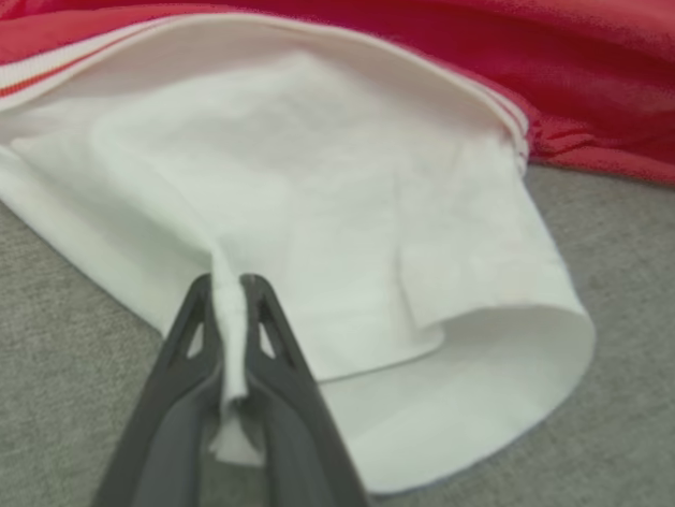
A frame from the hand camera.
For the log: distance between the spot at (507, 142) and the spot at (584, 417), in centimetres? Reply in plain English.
From the spot at (507, 142) to the spot at (584, 417) it is 6.6 centimetres.
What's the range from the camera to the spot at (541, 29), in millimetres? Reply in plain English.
The spot at (541, 29) is at a depth of 149 millimetres.
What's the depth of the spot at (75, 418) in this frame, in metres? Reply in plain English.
The spot at (75, 418) lies at roughly 0.093 metres from the camera.
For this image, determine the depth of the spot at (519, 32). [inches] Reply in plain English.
The spot at (519, 32) sits 5.9 inches from the camera.
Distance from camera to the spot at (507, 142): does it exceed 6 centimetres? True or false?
true
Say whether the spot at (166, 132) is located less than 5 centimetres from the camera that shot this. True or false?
false
